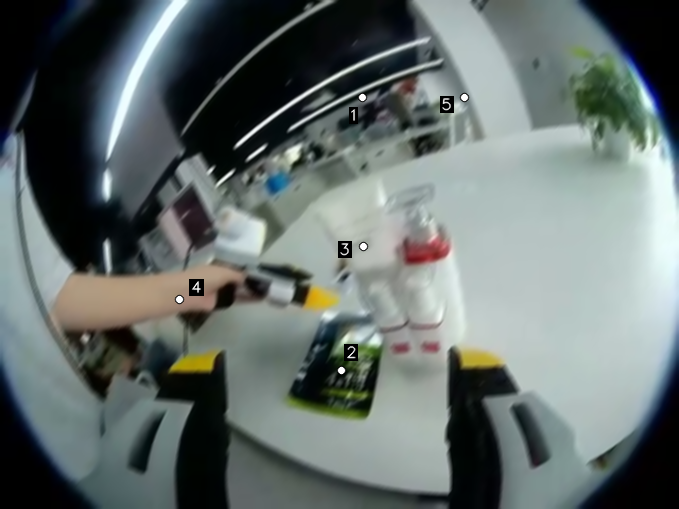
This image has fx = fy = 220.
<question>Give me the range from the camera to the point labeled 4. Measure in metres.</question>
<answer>About 0.23 m from the camera.</answer>
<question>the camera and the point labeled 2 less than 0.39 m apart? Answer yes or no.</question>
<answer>yes</answer>
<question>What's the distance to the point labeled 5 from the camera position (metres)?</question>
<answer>Close to 1.91 m.</answer>
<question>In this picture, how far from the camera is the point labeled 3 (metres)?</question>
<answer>0.18 m or so.</answer>
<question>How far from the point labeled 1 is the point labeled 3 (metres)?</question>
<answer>Best guess: 4.67 m.</answer>
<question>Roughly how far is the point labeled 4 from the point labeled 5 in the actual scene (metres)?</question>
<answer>The distance is about 3.14 m.</answer>
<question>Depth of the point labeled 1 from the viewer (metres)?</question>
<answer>Looks like 3.64 m.</answer>
